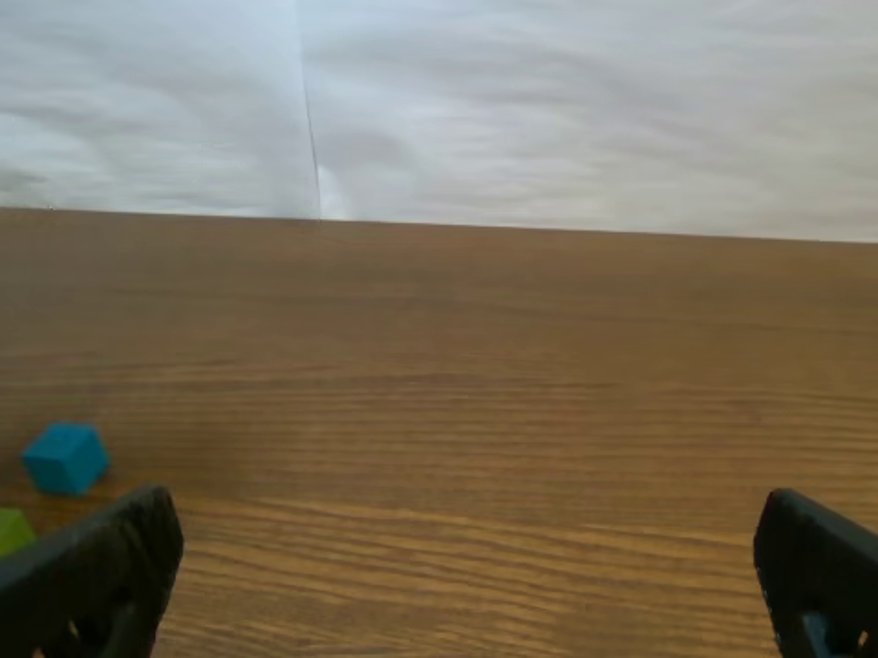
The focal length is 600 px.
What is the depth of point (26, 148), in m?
0.65
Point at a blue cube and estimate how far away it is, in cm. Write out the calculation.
Position in the image: (63, 457)
Edge pixels: (44, 434), (91, 485)
Apparent span = sqrt((91 - 44)^2 + (485 - 434)^2) = 69 px
True span: about 3.8 cm
Depth = focal length * true span / apparent span = 600 * 3.8 / 69 = 33.0 cm
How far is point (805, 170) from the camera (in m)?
0.57
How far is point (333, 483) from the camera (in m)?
0.33
